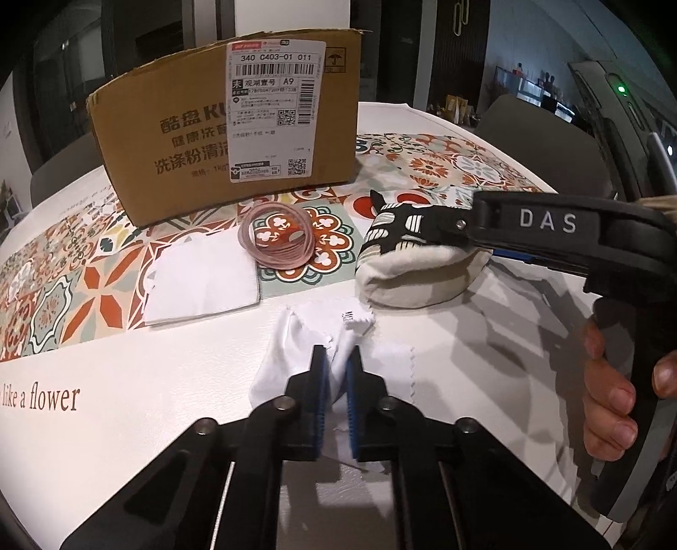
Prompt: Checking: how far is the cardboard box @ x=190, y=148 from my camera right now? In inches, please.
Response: 6.6 inches

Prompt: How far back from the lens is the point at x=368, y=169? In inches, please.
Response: 10.6 inches

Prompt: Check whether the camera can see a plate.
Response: no

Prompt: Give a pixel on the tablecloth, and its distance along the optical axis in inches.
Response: x=127, y=402, 4.1 inches

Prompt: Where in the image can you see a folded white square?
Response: x=203, y=283

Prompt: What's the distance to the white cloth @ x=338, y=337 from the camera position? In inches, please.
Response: 5.2 inches

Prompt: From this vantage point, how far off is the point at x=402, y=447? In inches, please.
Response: 2.3 inches

